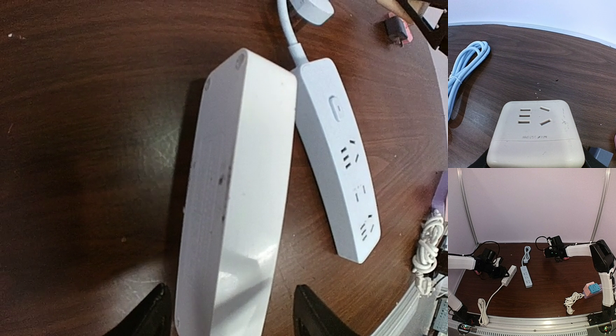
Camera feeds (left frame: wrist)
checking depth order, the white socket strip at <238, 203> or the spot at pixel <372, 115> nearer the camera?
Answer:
white socket strip at <238, 203>
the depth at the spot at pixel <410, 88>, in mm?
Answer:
307
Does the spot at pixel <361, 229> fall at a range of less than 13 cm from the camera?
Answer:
no
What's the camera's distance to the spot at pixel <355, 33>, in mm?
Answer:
223
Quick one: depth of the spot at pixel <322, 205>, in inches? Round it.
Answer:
7
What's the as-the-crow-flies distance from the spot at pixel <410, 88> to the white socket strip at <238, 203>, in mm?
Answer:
408
